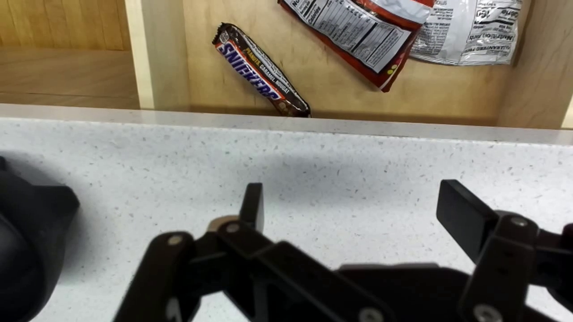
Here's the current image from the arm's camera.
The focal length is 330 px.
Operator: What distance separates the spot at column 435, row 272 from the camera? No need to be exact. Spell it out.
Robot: ninety-six millimetres
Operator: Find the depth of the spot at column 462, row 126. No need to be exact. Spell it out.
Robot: two hundred thirty-six millimetres
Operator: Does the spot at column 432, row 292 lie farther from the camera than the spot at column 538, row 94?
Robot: no
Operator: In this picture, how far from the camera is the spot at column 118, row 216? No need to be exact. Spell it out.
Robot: two hundred forty-eight millimetres
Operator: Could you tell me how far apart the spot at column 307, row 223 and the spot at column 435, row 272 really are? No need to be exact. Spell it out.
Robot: one hundred fifty millimetres
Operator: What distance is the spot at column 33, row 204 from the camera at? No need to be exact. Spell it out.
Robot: two hundred seven millimetres
